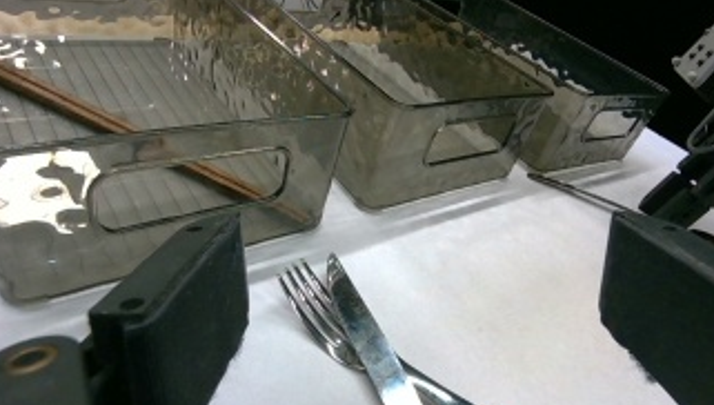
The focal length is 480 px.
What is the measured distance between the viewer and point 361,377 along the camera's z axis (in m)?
0.211

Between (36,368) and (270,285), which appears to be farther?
(270,285)

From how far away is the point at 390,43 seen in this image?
0.499 meters

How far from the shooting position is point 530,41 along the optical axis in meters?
0.549

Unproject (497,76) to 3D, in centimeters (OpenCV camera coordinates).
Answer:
(11.2, -10.0, 37.9)

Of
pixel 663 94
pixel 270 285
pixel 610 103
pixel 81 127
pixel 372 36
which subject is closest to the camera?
pixel 270 285

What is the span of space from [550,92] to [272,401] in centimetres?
26.8

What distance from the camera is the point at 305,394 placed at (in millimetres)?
198

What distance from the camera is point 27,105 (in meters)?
0.306

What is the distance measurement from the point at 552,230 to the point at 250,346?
23.3cm

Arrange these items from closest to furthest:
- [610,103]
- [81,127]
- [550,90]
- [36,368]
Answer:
[36,368], [81,127], [550,90], [610,103]

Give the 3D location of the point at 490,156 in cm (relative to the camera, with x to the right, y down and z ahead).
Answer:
(9.7, -3.3, 34.5)

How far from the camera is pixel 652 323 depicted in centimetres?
8.3

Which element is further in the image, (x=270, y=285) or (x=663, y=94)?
(x=663, y=94)

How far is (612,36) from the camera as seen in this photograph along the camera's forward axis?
3.212ft

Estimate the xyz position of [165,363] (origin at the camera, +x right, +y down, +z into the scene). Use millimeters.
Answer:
(-25, 22, 66)

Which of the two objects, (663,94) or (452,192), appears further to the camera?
(663,94)

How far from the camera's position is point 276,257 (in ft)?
0.840

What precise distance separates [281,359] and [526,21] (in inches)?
19.63

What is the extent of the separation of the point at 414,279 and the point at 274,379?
9.9cm

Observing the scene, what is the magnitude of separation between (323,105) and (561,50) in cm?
37.7

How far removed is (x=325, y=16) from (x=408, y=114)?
29.2 centimetres

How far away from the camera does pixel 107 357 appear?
2.53 inches
